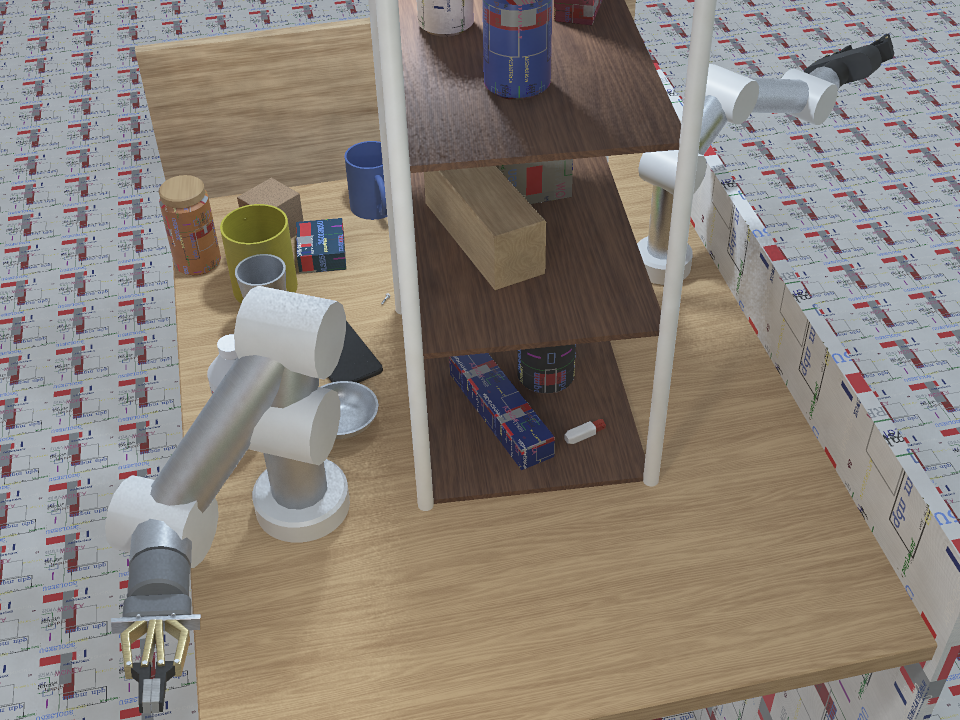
Does the box near <320, 245> surpass 0.042 metres in width? Reply YES or NO.
YES

Which would the camera see as farther away: the block near <489, 222> or the jar near <189, 225>?
The jar

In this image, is the jar near <189, 225> narrower than 0.1 metres? Reply YES or NO.
YES

The mug near <366, 180> is how far from the camera? Answer in m. Round it.
1.8 metres

